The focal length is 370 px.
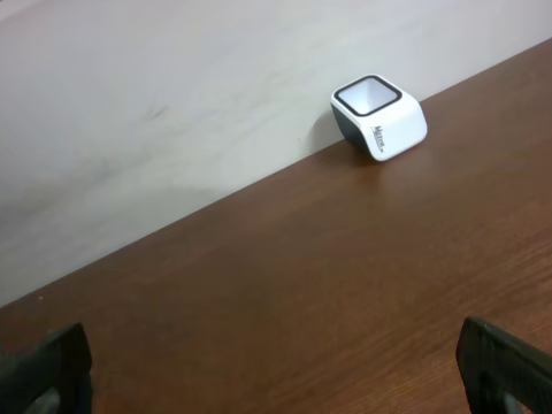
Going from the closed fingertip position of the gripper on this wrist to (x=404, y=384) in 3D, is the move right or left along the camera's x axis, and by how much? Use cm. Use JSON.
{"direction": "right", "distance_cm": 8.8}

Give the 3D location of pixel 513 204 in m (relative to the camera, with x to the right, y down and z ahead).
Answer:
(0.223, -0.003, 0.348)

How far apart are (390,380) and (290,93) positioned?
17.87 inches

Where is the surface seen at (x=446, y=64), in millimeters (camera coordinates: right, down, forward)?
(285, -238, 621)

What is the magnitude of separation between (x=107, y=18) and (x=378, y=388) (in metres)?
0.548

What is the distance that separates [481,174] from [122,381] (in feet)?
1.415

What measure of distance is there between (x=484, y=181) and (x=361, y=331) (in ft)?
0.720

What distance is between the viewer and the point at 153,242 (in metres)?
0.608

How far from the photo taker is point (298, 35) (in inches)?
22.04

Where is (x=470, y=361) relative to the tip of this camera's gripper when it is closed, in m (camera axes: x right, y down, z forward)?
(0.048, 0.003, -0.006)

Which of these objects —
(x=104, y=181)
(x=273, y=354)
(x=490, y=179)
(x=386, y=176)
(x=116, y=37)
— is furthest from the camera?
(x=104, y=181)

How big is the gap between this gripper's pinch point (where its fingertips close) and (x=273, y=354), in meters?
0.240

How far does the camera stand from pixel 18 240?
61.0 cm

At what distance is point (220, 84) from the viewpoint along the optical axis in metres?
0.569

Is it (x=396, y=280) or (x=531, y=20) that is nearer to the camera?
(x=396, y=280)

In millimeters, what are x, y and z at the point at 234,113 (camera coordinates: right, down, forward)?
(-66, -148, 589)

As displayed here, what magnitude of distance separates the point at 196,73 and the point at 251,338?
39.7 cm

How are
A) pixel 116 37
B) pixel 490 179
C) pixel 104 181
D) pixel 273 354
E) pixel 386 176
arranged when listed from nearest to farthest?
pixel 273 354, pixel 490 179, pixel 386 176, pixel 116 37, pixel 104 181

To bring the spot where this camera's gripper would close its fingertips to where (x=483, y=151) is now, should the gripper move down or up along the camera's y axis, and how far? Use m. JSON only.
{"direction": "up", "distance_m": 0.100}

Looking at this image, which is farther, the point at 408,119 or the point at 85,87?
the point at 85,87

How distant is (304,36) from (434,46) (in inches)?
8.64

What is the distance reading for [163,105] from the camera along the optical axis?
565mm

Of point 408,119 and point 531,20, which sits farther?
point 531,20

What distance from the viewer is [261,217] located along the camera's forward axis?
52.4cm

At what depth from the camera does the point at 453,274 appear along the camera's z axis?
311 mm

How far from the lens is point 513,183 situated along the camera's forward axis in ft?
1.219

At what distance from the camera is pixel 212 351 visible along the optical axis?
0.350 m
